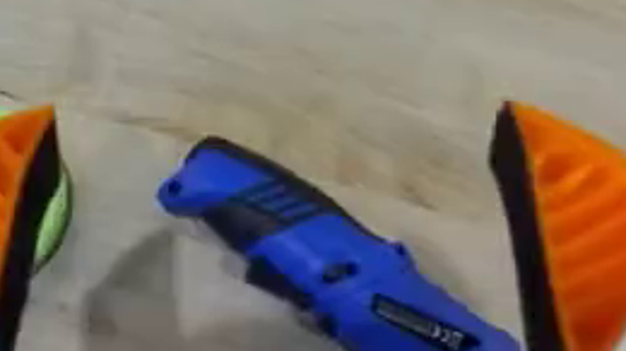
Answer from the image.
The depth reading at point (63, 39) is 0.445m.
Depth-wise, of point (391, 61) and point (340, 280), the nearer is point (340, 280).
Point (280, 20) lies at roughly 0.469m from the camera.
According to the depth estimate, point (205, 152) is 0.412m from the camera.
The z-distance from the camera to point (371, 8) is 0.481m.
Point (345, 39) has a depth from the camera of 0.474m.
